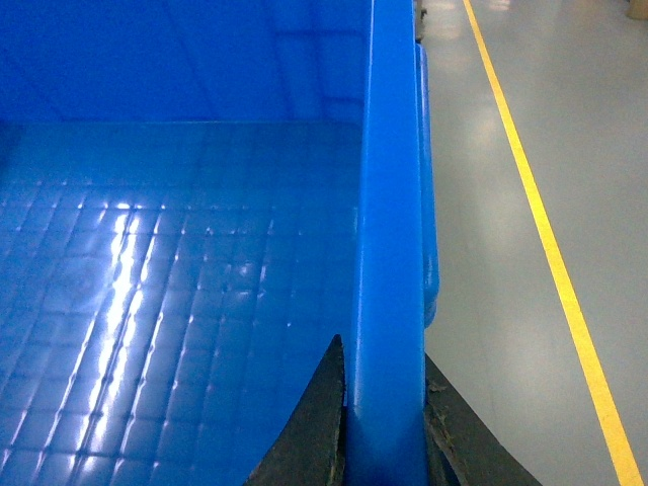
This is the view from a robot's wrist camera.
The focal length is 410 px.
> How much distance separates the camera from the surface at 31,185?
about 31.4 cm
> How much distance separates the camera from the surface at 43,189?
about 31.3 cm
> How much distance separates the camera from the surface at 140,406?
about 23.6 cm
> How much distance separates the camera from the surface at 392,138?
about 10.7 cm
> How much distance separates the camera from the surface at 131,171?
about 31.2 cm
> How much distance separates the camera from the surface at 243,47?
about 26.3 cm
